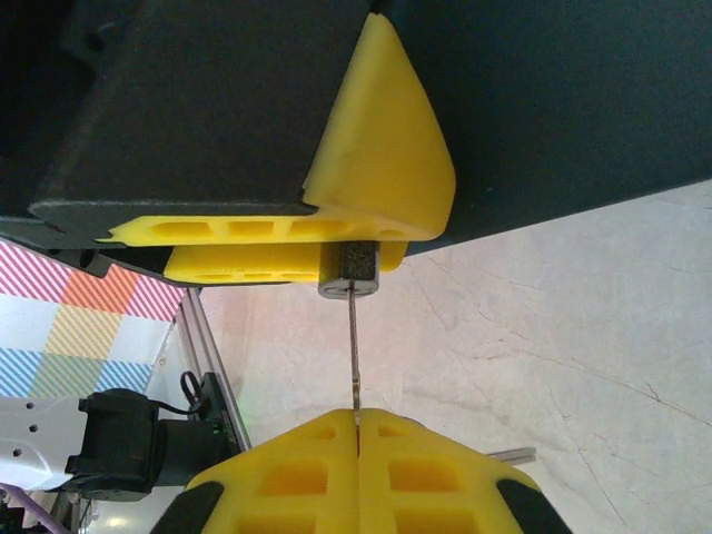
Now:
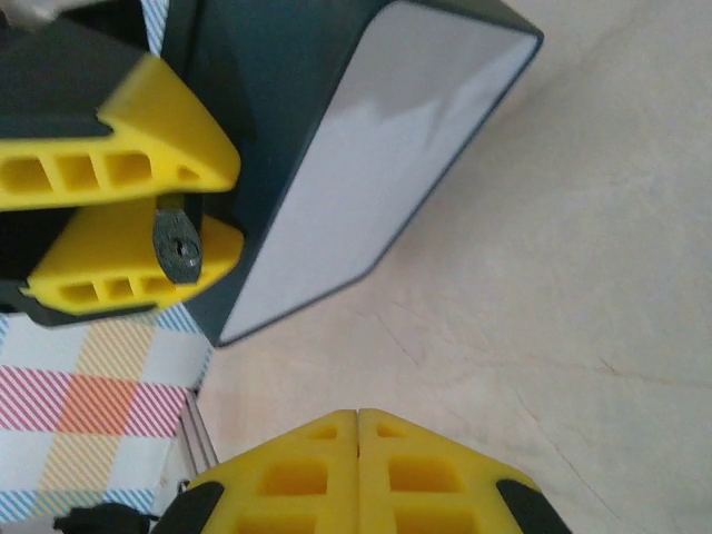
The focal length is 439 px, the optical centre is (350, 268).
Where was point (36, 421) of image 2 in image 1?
[40, 290]
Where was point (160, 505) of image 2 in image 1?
[159, 383]
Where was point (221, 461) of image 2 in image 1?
[224, 359]
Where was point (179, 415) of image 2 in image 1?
[180, 302]
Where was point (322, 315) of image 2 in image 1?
hidden
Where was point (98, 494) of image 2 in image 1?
[100, 363]
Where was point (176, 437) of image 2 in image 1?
[176, 323]
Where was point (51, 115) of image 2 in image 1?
moved
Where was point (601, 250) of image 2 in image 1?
[677, 276]
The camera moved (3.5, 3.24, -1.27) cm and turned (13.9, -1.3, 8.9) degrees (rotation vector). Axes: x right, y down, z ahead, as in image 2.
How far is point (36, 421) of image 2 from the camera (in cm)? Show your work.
Same point in image 1: (40, 290)
Lens distortion: small
Corrected for the turn = (40, 290) rotated by (-13.9, 1.3, -8.9) degrees = (54, 449)
Shift in y = 449 - 421 = 28 px
Pixels from centre = 449 - 268 = 181 px
Depth = (focal length * move down - pixels from centre * move ahead) / shift = (439 * 3.24 - 181 * (-1.27)) / 28 = (1422.36 - (-229.87)) / 28 = 1652.23 / 28 = 59.0 cm
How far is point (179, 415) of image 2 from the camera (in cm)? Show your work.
Same point in image 1: (180, 302)
Lens distortion: small
Corrected for the turn = (180, 302) rotated by (-13.9, 1.3, -8.9) degrees = (198, 439)
Shift in y = 439 - 415 = 24 px
Pixels from centre = 439 - 268 = 171 px
Depth = (focal length * move down - pixels from centre * move ahead) / shift = (439 * 3.24 - 171 * (-1.27)) / 24 = (1422.36 - (-217.17)) / 24 = 1639.53 / 24 = 68.3 cm
